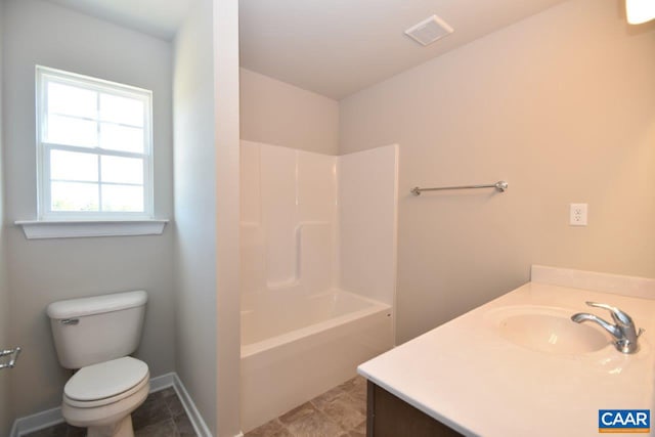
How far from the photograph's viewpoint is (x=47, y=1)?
1.54 m

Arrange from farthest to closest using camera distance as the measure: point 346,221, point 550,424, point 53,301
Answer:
1. point 346,221
2. point 53,301
3. point 550,424

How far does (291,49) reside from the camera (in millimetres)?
1995

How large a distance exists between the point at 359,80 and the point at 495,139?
49.4 inches

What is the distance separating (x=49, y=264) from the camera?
1.58m

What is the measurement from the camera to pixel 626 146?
1331 mm

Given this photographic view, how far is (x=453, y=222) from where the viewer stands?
1.98m

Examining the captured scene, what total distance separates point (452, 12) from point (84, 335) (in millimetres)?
2771

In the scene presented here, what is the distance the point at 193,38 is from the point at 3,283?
5.27 ft

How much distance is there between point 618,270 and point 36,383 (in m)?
3.18

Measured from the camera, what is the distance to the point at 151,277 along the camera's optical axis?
189 cm

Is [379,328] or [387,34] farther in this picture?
[379,328]

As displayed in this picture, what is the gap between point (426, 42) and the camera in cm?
187

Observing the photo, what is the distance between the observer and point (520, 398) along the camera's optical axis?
0.60m

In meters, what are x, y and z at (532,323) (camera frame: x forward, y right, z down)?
(1.14, 0.85, 0.44)

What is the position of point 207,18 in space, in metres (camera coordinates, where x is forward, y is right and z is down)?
(1.35, -0.59, -0.98)

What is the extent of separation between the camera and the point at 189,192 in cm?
162

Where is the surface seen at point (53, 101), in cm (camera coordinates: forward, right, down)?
(162, -161, -69)

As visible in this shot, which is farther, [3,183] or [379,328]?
[379,328]

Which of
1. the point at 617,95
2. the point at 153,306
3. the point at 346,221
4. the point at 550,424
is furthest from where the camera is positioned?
the point at 346,221

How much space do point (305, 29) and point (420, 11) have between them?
698 mm

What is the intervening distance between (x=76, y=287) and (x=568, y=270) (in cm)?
282

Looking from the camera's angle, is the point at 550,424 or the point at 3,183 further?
the point at 3,183
